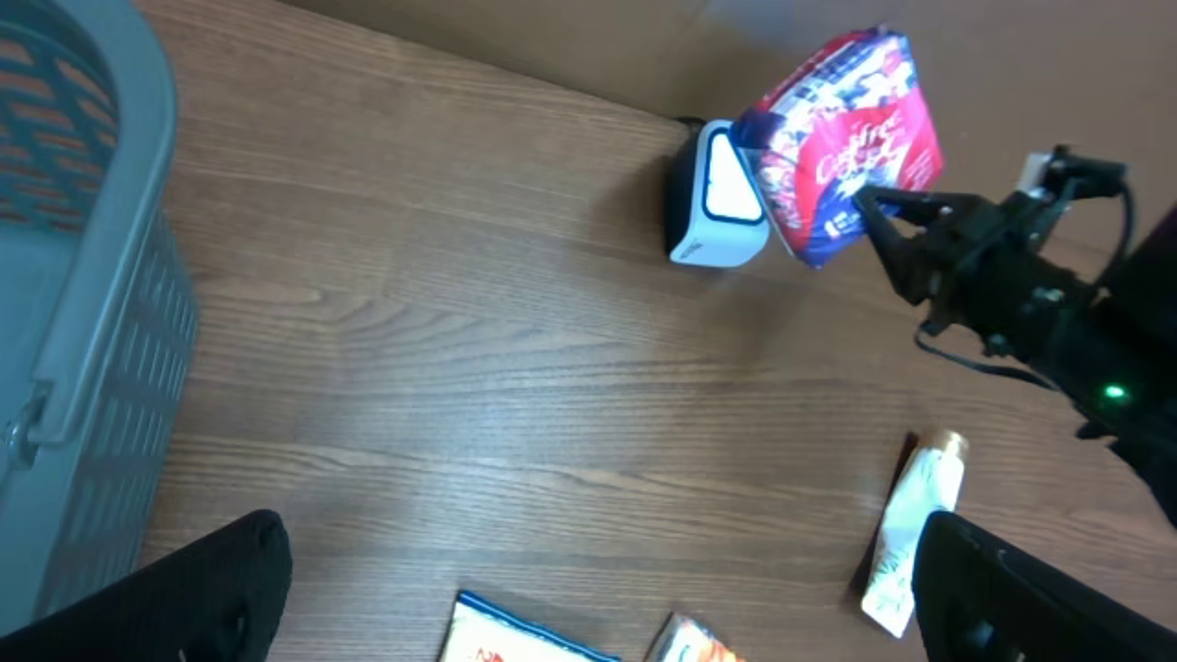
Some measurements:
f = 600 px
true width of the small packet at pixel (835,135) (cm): 13.9
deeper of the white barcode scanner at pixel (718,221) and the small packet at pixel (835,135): white barcode scanner
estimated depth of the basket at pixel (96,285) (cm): 20.1
